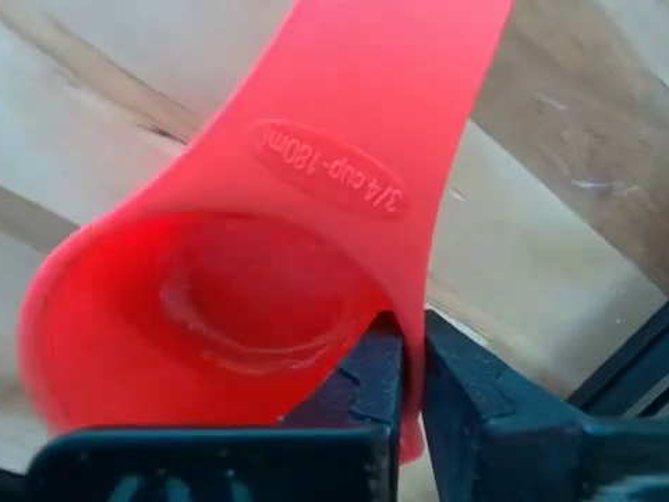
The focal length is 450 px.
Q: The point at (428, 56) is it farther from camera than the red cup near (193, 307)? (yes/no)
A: no
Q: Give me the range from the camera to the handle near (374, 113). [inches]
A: 3.0
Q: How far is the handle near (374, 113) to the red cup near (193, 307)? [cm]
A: 8.1
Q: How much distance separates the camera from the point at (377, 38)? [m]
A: 0.074
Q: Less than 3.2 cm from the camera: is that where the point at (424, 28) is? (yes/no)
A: no
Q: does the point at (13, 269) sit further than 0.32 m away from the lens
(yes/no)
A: no
